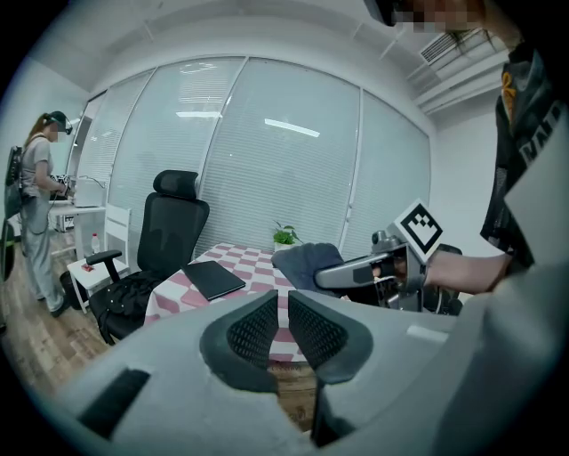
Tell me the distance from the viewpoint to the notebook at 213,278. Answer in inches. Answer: about 16.4in
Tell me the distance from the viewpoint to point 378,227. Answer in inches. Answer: about 39.9in
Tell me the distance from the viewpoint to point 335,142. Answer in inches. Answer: about 35.7in
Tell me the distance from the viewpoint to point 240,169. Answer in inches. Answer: about 33.9in
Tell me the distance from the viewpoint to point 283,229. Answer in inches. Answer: about 36.8in
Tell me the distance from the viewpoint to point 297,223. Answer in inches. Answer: about 37.2in
